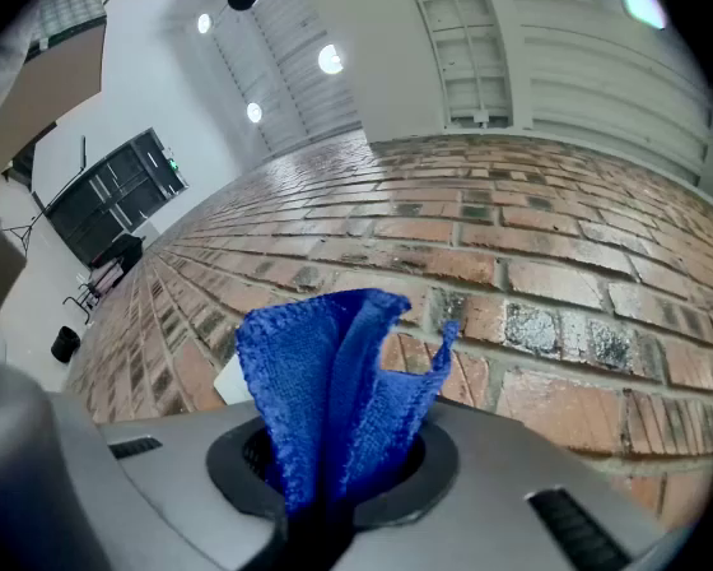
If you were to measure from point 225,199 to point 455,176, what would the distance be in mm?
1643

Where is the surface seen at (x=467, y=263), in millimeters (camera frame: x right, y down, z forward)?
(120, -25, 192)

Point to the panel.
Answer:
(229, 376)

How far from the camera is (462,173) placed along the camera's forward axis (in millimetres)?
356

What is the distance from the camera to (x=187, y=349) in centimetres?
22.3

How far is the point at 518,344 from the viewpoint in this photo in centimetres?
12.2

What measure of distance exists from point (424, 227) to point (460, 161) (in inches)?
12.95

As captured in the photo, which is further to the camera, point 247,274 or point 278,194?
point 278,194

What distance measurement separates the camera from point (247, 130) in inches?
141.63

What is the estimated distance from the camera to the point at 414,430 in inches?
2.43

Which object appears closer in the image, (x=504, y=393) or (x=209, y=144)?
(x=504, y=393)

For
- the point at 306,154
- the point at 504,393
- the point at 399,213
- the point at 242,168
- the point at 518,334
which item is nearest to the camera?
the point at 504,393

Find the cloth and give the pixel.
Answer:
(327, 379)

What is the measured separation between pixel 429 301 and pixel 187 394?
0.984 ft

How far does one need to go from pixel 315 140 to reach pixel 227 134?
2.321 metres

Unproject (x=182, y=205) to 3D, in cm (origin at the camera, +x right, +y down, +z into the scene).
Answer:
(-364.5, -173.7, 304.2)

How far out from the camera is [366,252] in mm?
253

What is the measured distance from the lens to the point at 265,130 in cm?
356.7

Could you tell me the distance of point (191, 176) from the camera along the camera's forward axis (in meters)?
3.031
